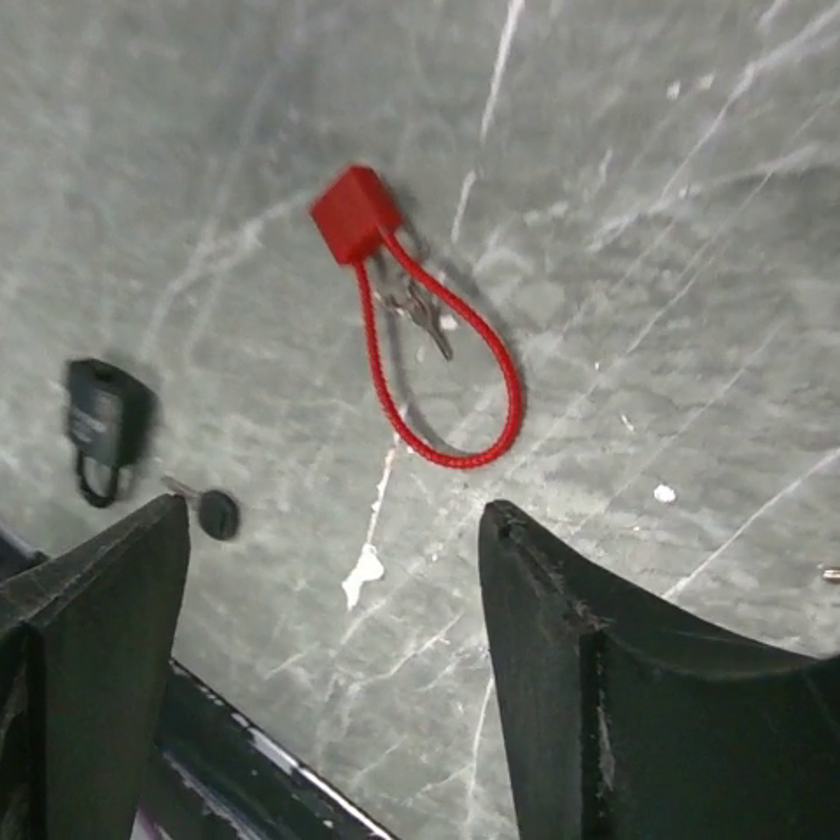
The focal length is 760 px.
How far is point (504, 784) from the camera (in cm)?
34.3
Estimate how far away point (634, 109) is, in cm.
27.5
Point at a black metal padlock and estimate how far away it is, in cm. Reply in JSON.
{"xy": [111, 410], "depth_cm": 43.0}
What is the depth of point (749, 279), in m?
0.26
